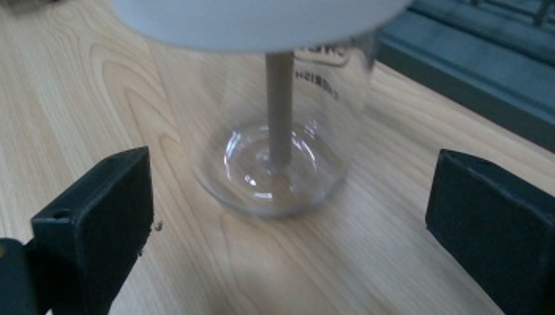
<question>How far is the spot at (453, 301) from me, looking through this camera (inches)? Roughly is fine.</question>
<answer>It's roughly 5 inches from the lens.</answer>
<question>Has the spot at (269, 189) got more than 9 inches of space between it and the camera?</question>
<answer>No</answer>
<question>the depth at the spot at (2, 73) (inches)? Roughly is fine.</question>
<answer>I'd estimate 9 inches.</answer>
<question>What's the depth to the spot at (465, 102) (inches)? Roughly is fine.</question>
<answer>Estimated at 7 inches.</answer>
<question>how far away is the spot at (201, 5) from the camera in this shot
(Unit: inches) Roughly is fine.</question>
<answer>I'd estimate 3 inches.</answer>
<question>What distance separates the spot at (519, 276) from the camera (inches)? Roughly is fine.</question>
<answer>Around 3 inches.</answer>
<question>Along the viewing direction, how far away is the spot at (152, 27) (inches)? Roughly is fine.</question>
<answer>It's roughly 3 inches from the lens.</answer>
